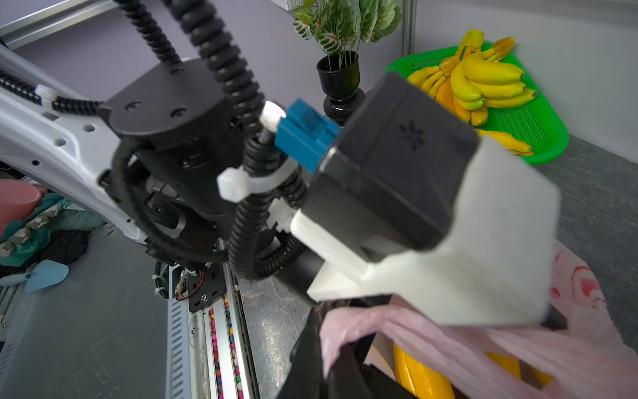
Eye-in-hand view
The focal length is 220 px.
The point at (243, 301) or the point at (520, 165): which one is farther away from the camera? point at (243, 301)
Depth estimate for the point at (572, 97), please. (in centimeters) Just the number. 42.7
Depth of the point at (182, 324) minus depth of the point at (318, 312) in centimeters? Just the number. 31.8
Need depth of the point at (295, 66) from the camera. (in centimeters) Just the number. 59.6
From this vantage point, how far off is the point at (123, 319) in centimeters? Just the number. 44.5
How far off is the point at (295, 66) from the point at (123, 319) in centimeters? Just the number. 65.7
